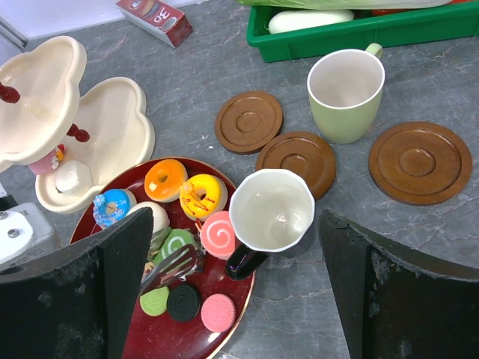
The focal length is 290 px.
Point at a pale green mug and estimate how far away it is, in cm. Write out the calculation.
Pixel: (346, 80)
Edges: (342, 50), (356, 140)
Apparent size = sqrt((356 - 342)^2 + (140 - 50)^2) = 91 px
True size ≈ 11.1 cm
Distance from the camera = focal length * true size / apparent size = 290 * 11.1 / 91 = 35.4 cm
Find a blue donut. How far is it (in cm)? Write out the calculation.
Pixel: (112, 206)
Edges: (93, 216), (128, 196)
Apparent size = sqrt((128 - 93)^2 + (216 - 196)^2) = 40 px
True size ≈ 6.1 cm
Distance from the camera = focal length * true size / apparent size = 290 * 6.1 / 40 = 44.2 cm
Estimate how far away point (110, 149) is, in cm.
53.3
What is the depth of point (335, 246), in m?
0.12
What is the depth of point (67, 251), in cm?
9.2
